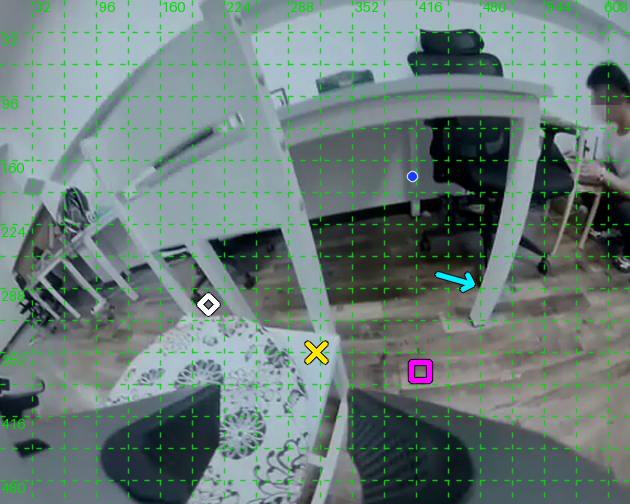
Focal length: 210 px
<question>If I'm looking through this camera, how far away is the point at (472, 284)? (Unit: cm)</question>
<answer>84.8</answer>
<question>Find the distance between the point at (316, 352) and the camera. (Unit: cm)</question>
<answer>30.1</answer>
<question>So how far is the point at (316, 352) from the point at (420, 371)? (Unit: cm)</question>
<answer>52.9</answer>
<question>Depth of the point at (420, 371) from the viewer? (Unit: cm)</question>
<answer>60.8</answer>
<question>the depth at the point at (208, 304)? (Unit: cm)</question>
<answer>115.4</answer>
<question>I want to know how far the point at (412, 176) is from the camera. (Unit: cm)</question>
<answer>133.1</answer>
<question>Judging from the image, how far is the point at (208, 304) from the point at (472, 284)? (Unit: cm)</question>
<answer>140.9</answer>
